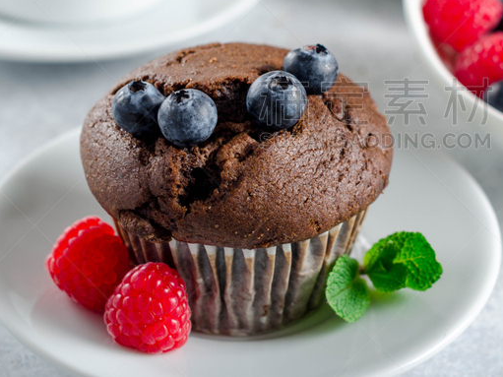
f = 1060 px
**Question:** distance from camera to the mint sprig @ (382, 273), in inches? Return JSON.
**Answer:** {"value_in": 10.4}

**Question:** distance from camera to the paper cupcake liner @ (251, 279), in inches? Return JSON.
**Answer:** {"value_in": 10.3}

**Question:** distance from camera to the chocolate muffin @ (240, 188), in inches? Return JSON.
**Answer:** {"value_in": 9.7}

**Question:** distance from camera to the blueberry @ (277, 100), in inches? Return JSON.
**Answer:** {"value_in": 9.7}

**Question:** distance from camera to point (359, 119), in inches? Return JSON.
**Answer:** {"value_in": 10.6}

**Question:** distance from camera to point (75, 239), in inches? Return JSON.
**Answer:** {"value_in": 10.1}

